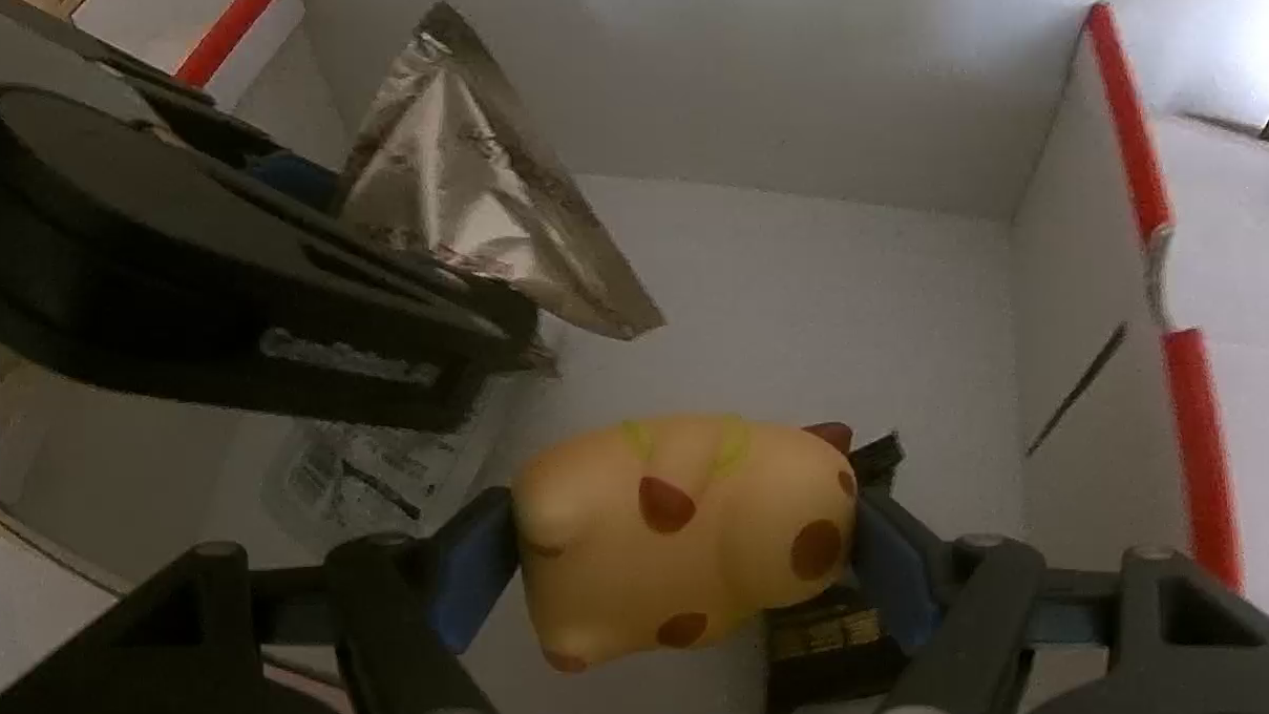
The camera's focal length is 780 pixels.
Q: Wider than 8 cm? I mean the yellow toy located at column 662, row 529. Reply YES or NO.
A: NO
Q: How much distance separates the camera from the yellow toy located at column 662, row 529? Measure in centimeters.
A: 12.3 cm
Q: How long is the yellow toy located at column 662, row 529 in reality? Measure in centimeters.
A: 5.7 cm
